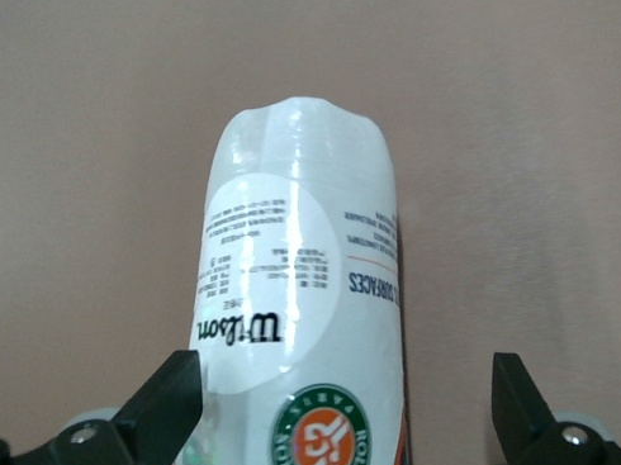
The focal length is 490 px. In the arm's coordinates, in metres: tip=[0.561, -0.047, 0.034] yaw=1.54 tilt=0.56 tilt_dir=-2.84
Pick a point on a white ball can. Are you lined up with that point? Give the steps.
White ball can: at (294, 338)
Going straight down, the gripper lands at: (348, 381)
Gap right in the picture ≈ -0.010 m
Gap up in the picture ≈ 0.011 m
Picture right, in the arm's axes = (cos(yaw), sin(yaw)) = (cos(1.54), sin(1.54)) = (0.031, 1.000)
Picture up, in the arm's axes = (-sin(yaw), cos(yaw)) = (-1.000, 0.031)
Move = gap right * picture right + gap up * picture up = -0.010 * (0.031, 1.000) + 0.011 * (-1.000, 0.031) = (-0.011, -0.010) m
Goal = tip + move = (0.561, -0.047) + (-0.011, -0.010) = (0.550, -0.057) m
Distance to move = sqrt((-0.011)^2 + (-0.010)^2) = 0.015 m
Lined up (within 0.02 m)? 0.015 < 0.02, so yes
